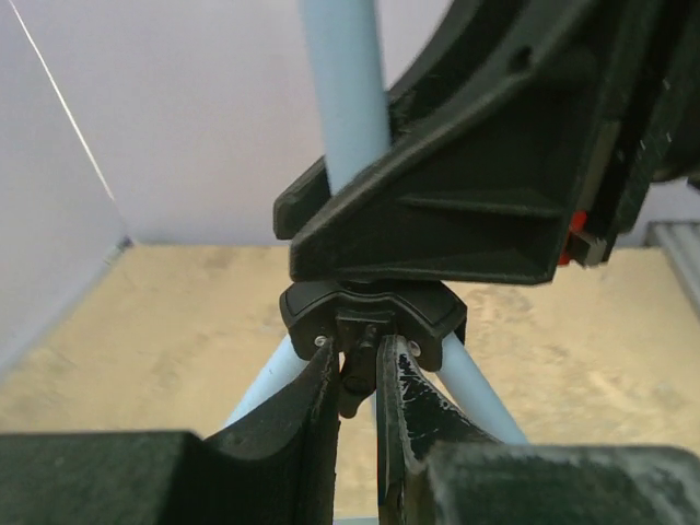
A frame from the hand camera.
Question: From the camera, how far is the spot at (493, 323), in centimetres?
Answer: 47 centimetres.

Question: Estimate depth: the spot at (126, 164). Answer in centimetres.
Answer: 66 centimetres.

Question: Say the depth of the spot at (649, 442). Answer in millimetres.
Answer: 343 millimetres.

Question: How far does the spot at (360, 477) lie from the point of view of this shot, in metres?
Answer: 0.36 metres.

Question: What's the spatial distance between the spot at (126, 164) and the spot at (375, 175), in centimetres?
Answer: 62 centimetres.

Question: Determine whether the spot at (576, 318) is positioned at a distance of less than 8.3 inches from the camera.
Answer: No.

